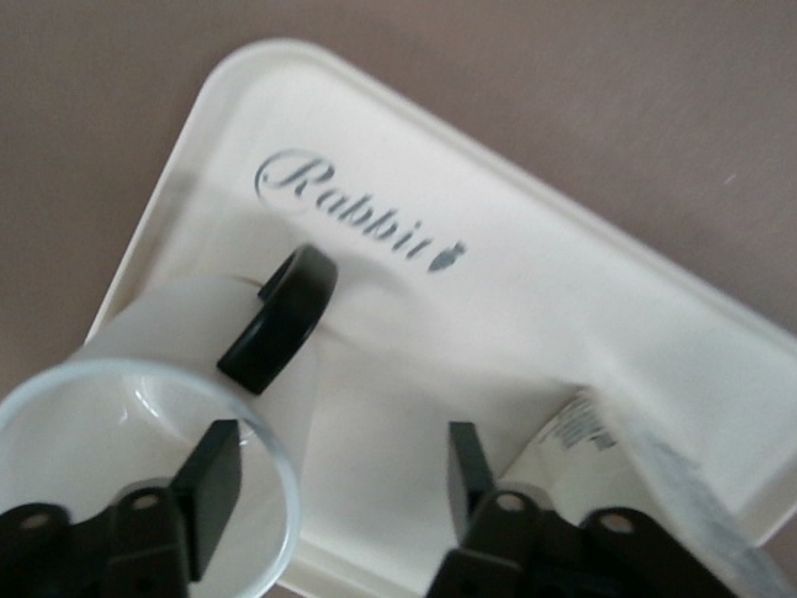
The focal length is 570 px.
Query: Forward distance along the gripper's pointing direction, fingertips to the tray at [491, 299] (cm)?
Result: 7.0
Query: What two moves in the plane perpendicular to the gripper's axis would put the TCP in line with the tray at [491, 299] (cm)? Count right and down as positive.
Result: [5.7, -3.8]
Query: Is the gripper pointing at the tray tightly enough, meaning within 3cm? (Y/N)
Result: N.
